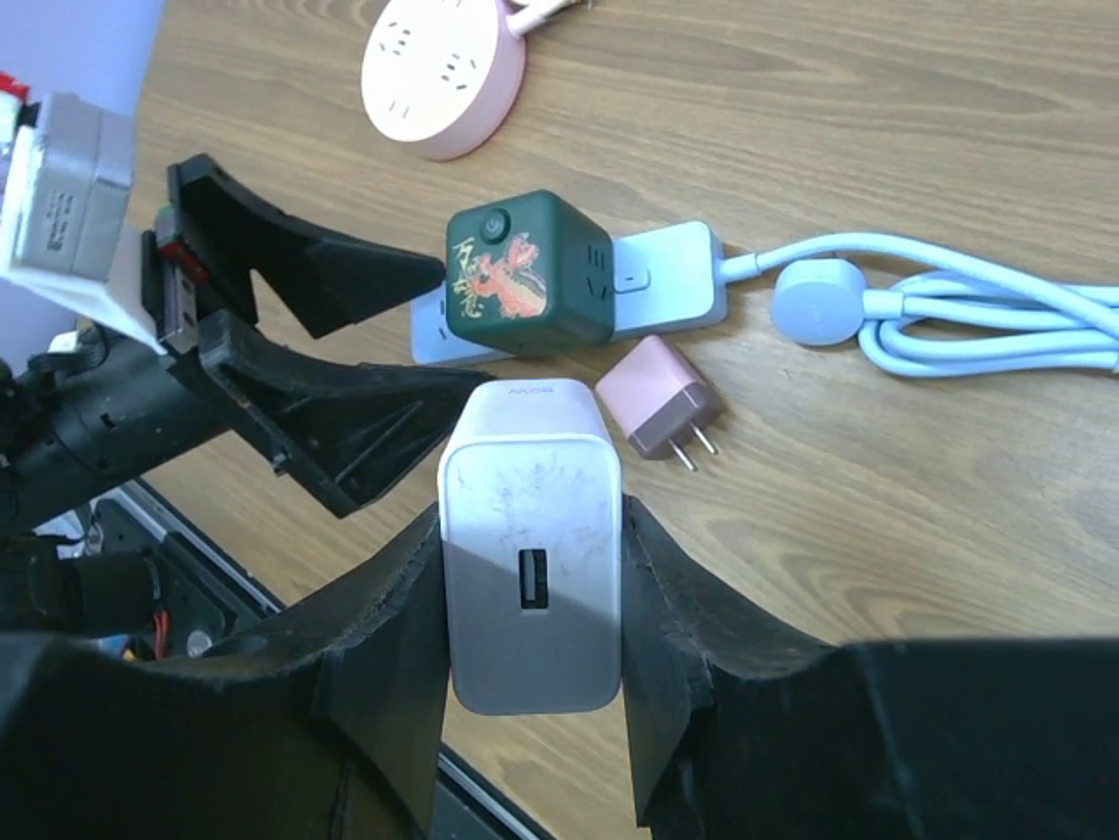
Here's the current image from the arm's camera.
The white charger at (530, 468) is staying where it is; to get the dark green cube adapter there, must it go farther from the camera or closer to it?
A: farther
B: closer
B
Is the white charger located up or down from the white power strip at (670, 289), as seen in the picture?
A: down
B: up
A
Does the dark green cube adapter have a width above 3.1 cm?
A: No
B: Yes
B
When the white power strip is the comparison point, does the white charger sit farther from the camera or closer to it?
A: farther
B: closer
B
